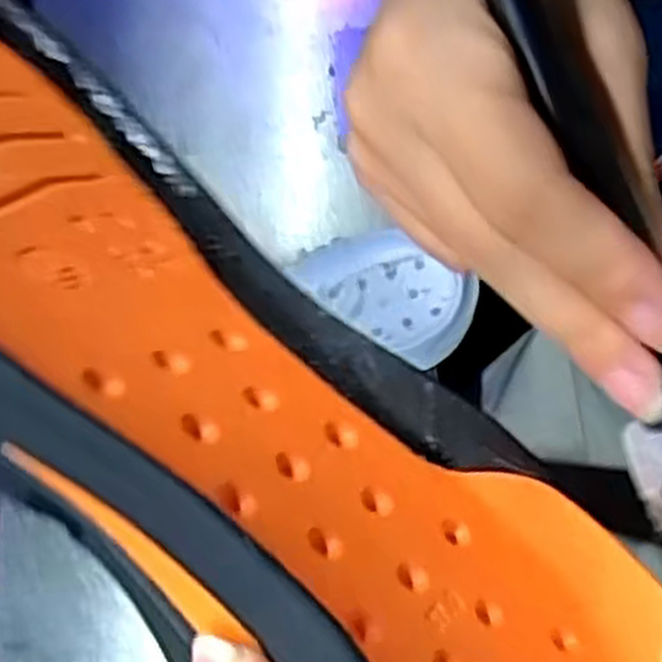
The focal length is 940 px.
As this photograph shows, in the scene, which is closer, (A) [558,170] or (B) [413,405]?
(A) [558,170]

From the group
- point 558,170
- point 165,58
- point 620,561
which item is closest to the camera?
point 558,170

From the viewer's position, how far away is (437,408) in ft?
0.779

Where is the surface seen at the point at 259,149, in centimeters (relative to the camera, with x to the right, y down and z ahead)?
(-3.9, -10.7, 58.6)

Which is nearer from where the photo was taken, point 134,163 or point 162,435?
point 162,435

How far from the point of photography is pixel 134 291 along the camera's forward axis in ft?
0.789

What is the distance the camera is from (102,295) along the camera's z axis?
23.2cm

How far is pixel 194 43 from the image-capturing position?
0.617 meters

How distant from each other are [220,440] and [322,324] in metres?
0.052

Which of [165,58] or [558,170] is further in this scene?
[165,58]

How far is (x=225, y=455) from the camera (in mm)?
206

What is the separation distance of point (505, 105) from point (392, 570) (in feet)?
0.333

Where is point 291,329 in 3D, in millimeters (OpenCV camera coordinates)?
(-9, 0, 250)

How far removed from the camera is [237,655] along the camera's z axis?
0.162m

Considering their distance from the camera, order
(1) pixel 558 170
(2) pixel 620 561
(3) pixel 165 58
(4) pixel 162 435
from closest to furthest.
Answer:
(1) pixel 558 170 → (4) pixel 162 435 → (2) pixel 620 561 → (3) pixel 165 58

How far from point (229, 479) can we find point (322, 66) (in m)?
0.448

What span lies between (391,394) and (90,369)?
0.239 feet

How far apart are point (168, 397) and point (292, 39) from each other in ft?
1.451

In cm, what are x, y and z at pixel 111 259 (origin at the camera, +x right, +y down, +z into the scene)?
(-5.2, -1.7, 24.6)

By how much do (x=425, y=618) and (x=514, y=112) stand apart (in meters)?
0.107

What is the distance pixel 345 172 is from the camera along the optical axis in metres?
0.575

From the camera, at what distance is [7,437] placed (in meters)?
0.182

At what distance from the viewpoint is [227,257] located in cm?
26.4
